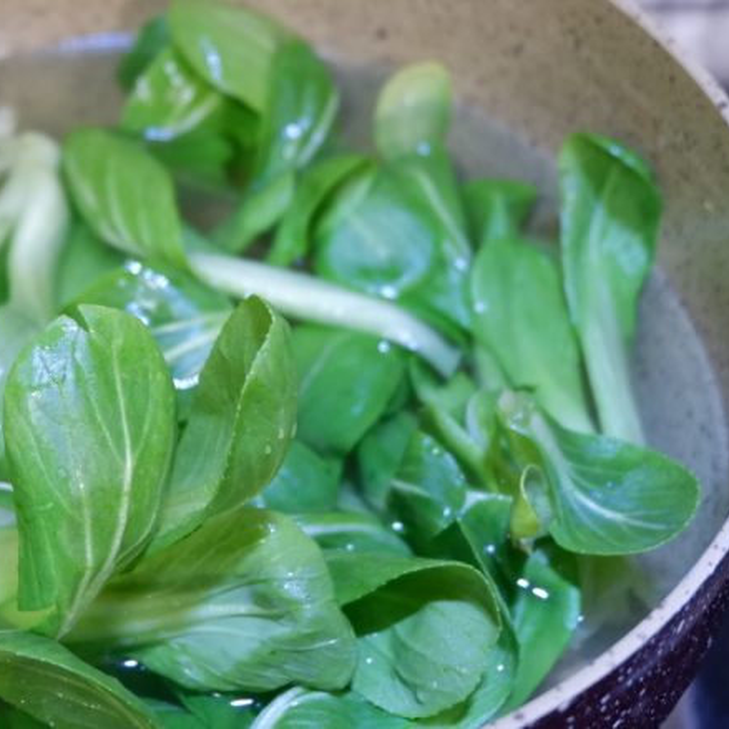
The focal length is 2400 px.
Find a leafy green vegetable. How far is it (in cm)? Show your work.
Location: (100, 459)
Endpoints: (63, 631), (103, 309)
Span in the image = √((103 − 63)² + (631 − 309)²) = 324 px
Actual span ≈ 5.1 cm
Depth = focal length × actual span / span in the image = 2400 × 5.1 / 324 = 37.8 cm
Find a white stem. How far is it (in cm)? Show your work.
Location: (324, 303)
Endpoints: (188, 256), (460, 356)
Span in the image = √((460 − 188)² + (356 − 256)²) = 290 px
Actual span ≈ 5.8 cm
Depth = focal length × actual span / span in the image = 2400 × 5.8 / 290 = 48.0 cm
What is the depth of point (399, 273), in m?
0.48
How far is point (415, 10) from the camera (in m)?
0.52
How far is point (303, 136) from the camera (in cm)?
50.7
